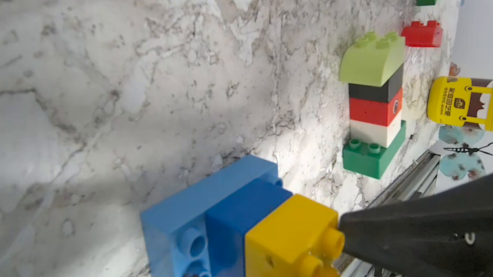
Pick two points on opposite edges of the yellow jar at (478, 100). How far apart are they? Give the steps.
Physical size ≈ 6.9 cm
Edges: (475, 127), (482, 79)
Apparent size = √((482 − 475)² + (127 − 79)²) = 49 px
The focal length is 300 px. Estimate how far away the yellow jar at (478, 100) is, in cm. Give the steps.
Depth = focal length × physical size / apparent size = 300 × 6.9 / 49 = 42.2 cm
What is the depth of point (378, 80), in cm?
20.8
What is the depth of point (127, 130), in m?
0.107
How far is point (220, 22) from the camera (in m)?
0.132
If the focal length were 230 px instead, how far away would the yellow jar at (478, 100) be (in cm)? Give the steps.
Depth = focal length × physical size / apparent size = 230 × 6.9 / 49 = 32.4 cm
